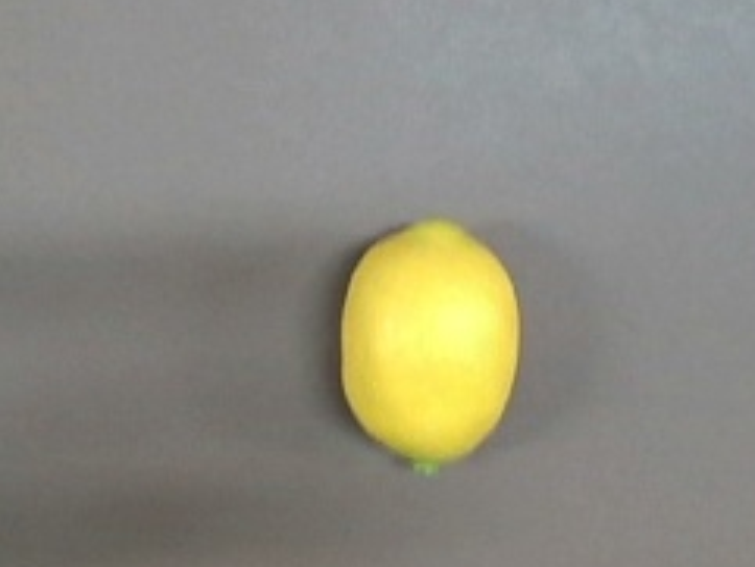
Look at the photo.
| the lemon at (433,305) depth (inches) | 16.1 |
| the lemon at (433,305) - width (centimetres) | 6.1 |
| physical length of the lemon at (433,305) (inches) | 3.5 |
